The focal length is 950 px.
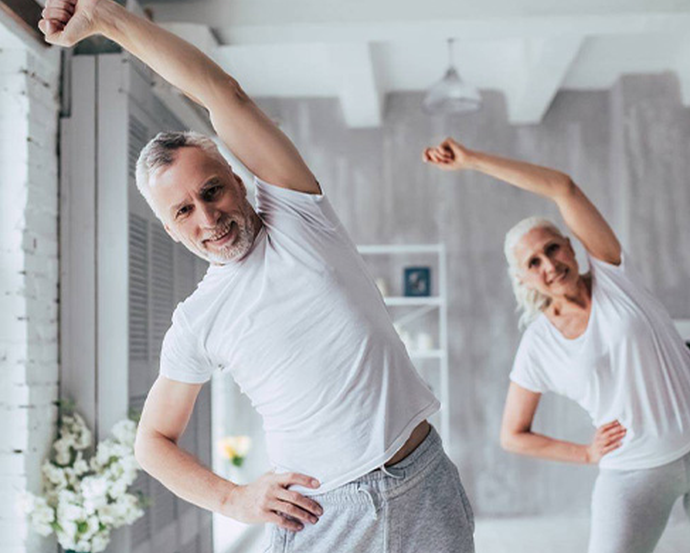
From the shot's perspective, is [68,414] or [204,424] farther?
[204,424]

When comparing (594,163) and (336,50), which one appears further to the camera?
(594,163)

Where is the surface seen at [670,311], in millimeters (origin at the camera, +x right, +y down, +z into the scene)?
(2147, 228, 6308)

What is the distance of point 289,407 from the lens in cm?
156

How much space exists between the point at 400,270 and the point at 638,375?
419 centimetres

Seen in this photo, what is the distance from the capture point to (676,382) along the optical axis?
252cm

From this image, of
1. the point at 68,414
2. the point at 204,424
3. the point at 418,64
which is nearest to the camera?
the point at 68,414

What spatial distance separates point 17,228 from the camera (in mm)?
2900

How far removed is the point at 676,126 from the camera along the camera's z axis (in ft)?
21.4

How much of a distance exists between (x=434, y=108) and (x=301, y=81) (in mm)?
1544

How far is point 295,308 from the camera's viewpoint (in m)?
1.53

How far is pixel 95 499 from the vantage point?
2.83 meters

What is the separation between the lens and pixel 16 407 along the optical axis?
2867 mm

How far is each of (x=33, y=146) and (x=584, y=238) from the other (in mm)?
1704

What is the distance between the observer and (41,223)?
9.96 ft

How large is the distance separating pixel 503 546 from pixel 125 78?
359 centimetres

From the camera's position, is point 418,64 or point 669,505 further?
point 418,64

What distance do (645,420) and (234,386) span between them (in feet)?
15.2

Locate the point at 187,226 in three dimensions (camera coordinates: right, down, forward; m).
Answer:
(-0.26, -0.08, 1.56)

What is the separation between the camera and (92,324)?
10.3 feet

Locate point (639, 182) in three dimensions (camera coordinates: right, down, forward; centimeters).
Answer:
(200, -64, 647)

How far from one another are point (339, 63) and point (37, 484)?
3122 mm

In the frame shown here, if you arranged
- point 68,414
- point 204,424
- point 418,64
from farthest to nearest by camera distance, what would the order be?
point 418,64
point 204,424
point 68,414
